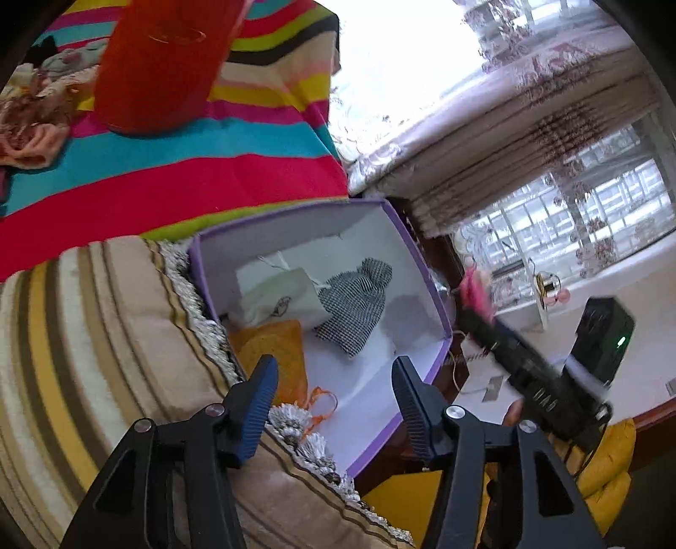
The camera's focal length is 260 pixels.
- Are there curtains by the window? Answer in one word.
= Yes
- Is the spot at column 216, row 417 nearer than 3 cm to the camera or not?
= No.
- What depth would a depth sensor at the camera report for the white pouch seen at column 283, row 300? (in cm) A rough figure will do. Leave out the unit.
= 32
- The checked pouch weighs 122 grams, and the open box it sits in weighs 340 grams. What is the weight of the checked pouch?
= The checked pouch weighs 122 grams.
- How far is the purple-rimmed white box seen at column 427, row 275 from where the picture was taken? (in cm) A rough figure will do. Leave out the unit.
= 39
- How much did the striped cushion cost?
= The photo doesn't show what the cushion cost, so I can't tell.
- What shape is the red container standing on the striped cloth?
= Roughly cylindrical
